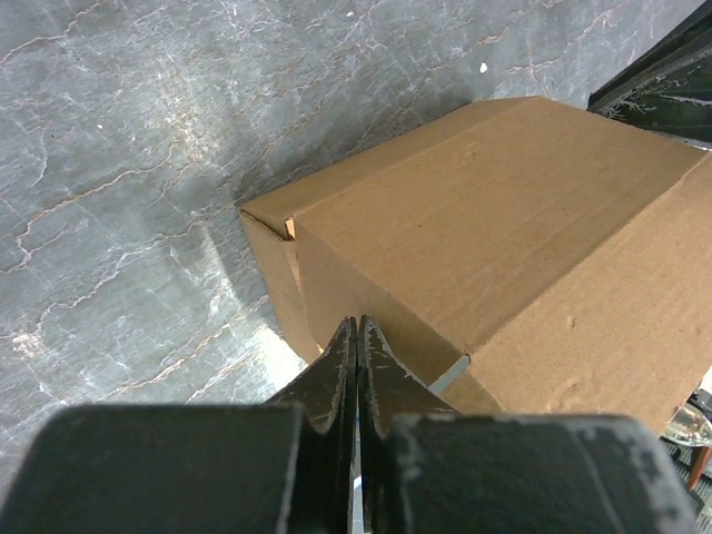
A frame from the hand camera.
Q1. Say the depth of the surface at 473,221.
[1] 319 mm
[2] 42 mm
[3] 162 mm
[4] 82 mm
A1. [3] 162 mm

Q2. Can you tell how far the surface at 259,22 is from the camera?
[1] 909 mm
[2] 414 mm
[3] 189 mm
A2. [3] 189 mm

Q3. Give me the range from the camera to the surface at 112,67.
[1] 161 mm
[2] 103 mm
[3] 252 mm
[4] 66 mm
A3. [1] 161 mm

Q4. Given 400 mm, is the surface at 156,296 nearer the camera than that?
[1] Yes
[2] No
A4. [1] Yes

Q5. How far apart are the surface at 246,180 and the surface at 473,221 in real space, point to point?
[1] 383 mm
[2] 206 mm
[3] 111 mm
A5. [3] 111 mm

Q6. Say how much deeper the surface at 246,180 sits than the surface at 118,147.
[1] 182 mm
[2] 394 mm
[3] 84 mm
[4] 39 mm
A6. [4] 39 mm

